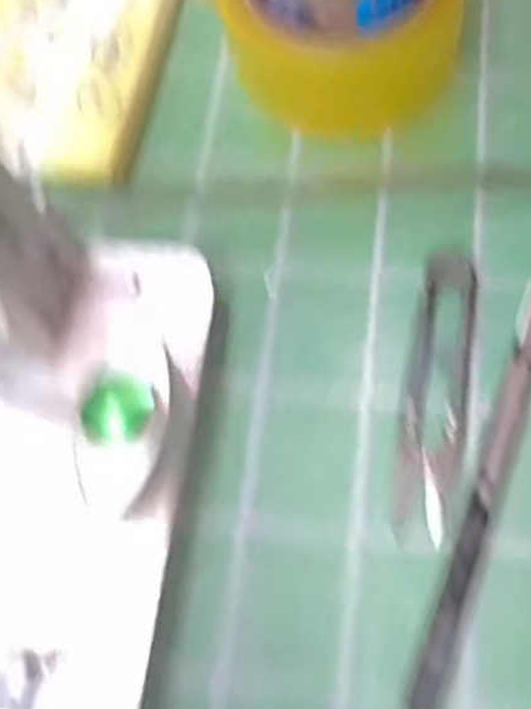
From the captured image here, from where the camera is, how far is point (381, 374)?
0.325 meters

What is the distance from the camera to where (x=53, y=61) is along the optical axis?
371 millimetres

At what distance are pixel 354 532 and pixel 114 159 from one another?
17.7 centimetres

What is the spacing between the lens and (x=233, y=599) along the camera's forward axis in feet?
1.014

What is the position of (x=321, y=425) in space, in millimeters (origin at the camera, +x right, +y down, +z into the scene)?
(20, 24, 322)

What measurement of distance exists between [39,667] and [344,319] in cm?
15.0

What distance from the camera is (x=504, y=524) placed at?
0.300 metres

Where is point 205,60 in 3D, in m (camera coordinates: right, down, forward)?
(-0.027, -0.132, 0.389)

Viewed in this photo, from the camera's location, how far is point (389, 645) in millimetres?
297

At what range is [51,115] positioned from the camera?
0.365 metres

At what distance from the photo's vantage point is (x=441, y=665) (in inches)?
11.39

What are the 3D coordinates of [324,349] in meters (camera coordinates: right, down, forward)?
(0.022, -0.003, 0.332)

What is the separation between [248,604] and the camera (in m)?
0.308

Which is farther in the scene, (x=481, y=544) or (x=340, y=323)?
(x=340, y=323)

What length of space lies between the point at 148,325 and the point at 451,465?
0.116 m

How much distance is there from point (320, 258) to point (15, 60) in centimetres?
15.8

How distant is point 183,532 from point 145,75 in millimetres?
189

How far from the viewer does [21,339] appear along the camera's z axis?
1.031 feet

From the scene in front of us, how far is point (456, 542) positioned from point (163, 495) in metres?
0.097
